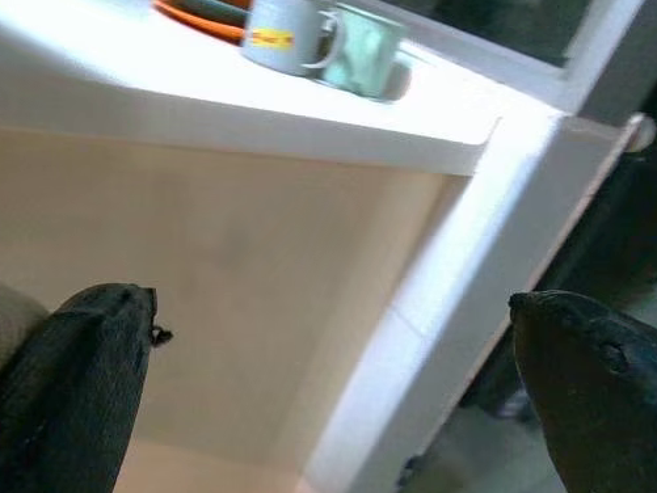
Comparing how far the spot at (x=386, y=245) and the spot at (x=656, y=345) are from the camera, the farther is the spot at (x=386, y=245).
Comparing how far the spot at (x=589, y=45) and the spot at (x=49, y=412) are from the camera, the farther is the spot at (x=589, y=45).
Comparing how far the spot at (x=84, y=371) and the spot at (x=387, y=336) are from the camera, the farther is the spot at (x=387, y=336).
